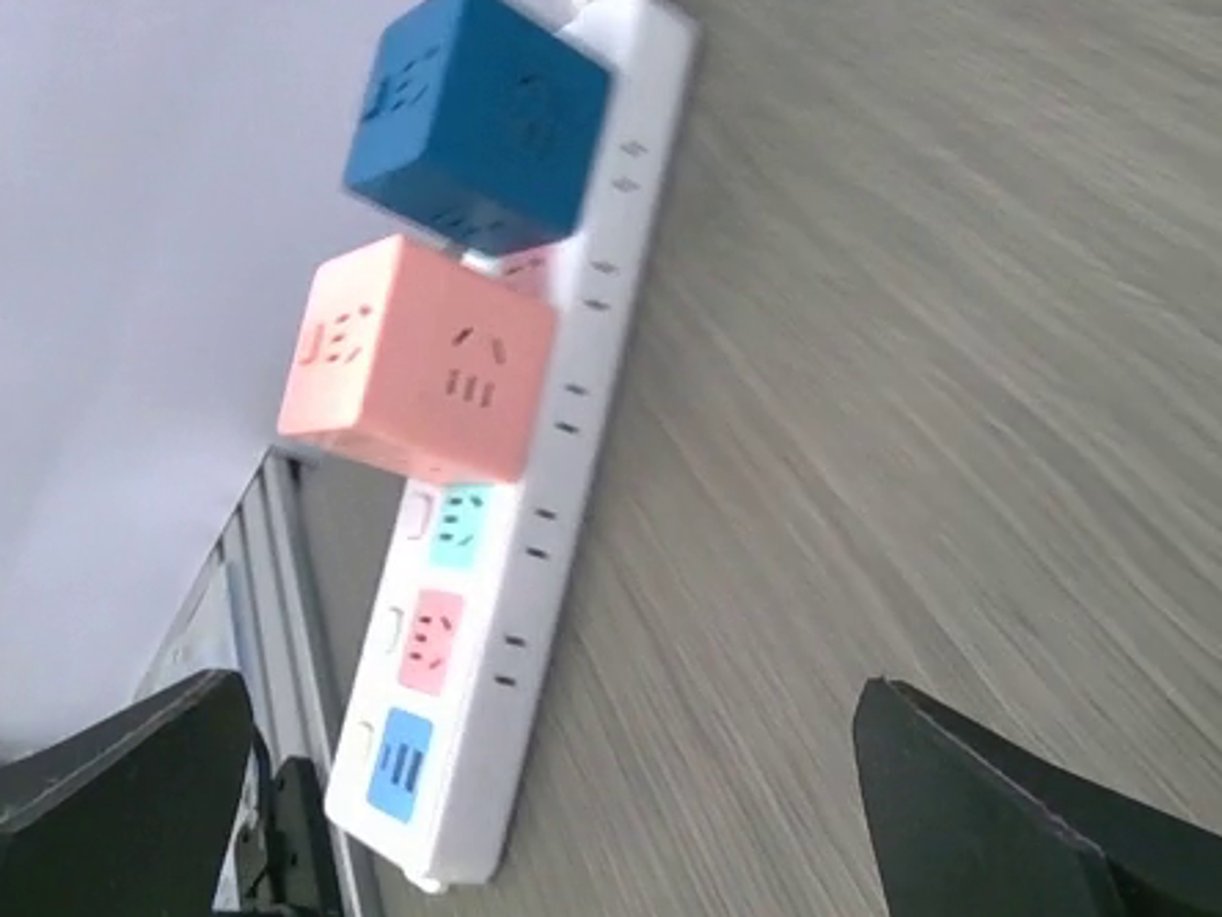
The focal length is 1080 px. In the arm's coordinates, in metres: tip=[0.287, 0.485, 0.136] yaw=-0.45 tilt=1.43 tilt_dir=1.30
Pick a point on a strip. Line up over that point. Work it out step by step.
Strip: pixel (494, 579)
Spot straight below the gripper: (1000, 832)
Error right in the picture: about -0.137 m
Error up in the picture: about 0.100 m
Picture right, in the arm's axes = (cos(yaw), sin(yaw)) = (cos(-0.45), sin(-0.45)) = (0.900, -0.435)
Picture up, in the arm's axes = (-sin(yaw), cos(yaw)) = (0.435, 0.900)
Move = error right * picture right + error up * picture up = -0.137 * (0.900, -0.435) + 0.100 * (0.435, 0.900) = (-0.080, 0.150) m
Target = tip + move = (0.287, 0.485) + (-0.080, 0.150) = (0.207, 0.635) m
Distance to move = sqrt((-0.080)^2 + 0.150^2) = 0.170 m
Lined up to begin with (within 0.02 m)? 0.170 >= 0.02, so no
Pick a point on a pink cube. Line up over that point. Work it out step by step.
Pink cube: pixel (422, 345)
Spot straight below the gripper: (1000, 832)
Error right in the picture: about -0.109 m
Error up in the picture: about 0.150 m
Picture right, in the arm's axes = (cos(yaw), sin(yaw)) = (cos(-0.45), sin(-0.45)) = (0.900, -0.435)
Picture up, in the arm's axes = (-sin(yaw), cos(yaw)) = (0.435, 0.900)
Move = error right * picture right + error up * picture up = -0.109 * (0.900, -0.435) + 0.150 * (0.435, 0.900) = (-0.033, 0.182) m
Target = tip + move = (0.287, 0.485) + (-0.033, 0.182) = (0.254, 0.667) m
Distance to move = sqrt((-0.033)^2 + 0.182^2) = 0.185 m
Lined up to begin with (within 0.02 m)? 0.185 >= 0.02, so no
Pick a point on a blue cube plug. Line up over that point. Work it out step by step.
Blue cube plug: pixel (480, 117)
Spot straight below the gripper: (1000, 832)
Error right in the picture: about -0.079 m
Error up in the picture: about 0.216 m
Picture right, in the arm's axes = (cos(yaw), sin(yaw)) = (cos(-0.45), sin(-0.45)) = (0.900, -0.435)
Picture up, in the arm's axes = (-sin(yaw), cos(yaw)) = (0.435, 0.900)
Move = error right * picture right + error up * picture up = -0.079 * (0.900, -0.435) + 0.216 * (0.435, 0.900) = (0.023, 0.229) m
Target = tip + move = (0.287, 0.485) + (0.023, 0.229) = (0.310, 0.714) m
Distance to move = sqrt(0.023^2 + 0.229^2) = 0.230 m
Lined up to begin with (within 0.02 m)? 0.230 >= 0.02, so no
